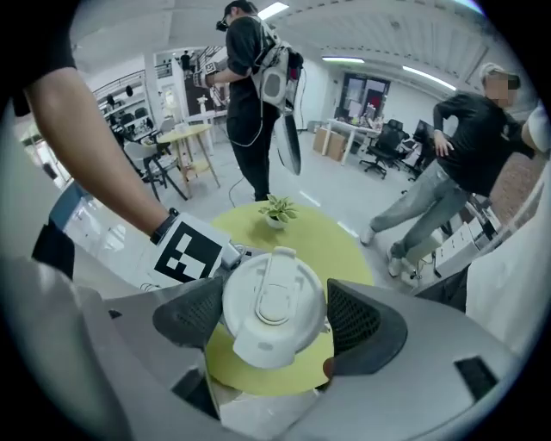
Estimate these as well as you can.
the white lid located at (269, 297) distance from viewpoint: 9 cm
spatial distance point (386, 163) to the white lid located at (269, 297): 443 cm
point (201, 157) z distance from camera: 201 cm
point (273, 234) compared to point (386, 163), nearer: point (273, 234)
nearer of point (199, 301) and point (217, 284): point (199, 301)
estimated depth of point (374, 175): 220 cm
